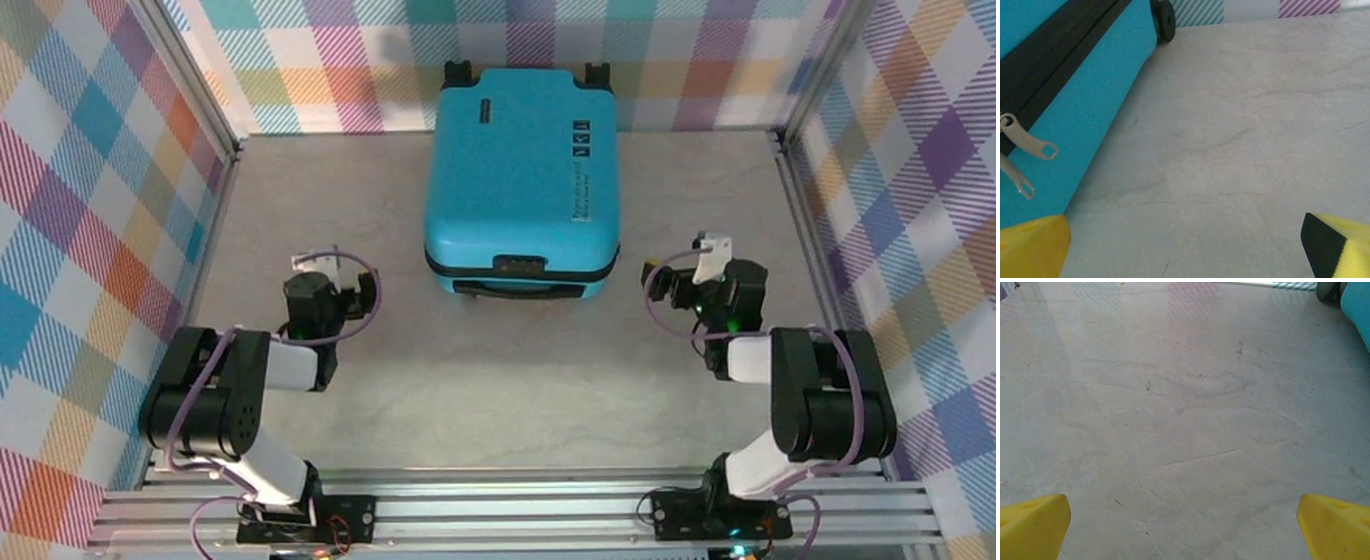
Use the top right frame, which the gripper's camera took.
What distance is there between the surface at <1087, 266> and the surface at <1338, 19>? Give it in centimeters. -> Approx. 43.0 centimetres.
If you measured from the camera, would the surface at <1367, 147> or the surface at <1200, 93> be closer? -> The surface at <1367, 147>.
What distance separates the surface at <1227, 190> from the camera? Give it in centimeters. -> Approx. 19.1 centimetres.
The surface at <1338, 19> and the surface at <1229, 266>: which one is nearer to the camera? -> The surface at <1229, 266>.
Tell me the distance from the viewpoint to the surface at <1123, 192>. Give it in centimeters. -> Approx. 20.5 centimetres.
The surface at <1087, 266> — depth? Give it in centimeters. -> Approx. 16.9 centimetres.
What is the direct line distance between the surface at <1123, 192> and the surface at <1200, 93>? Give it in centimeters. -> Approx. 14.4 centimetres.
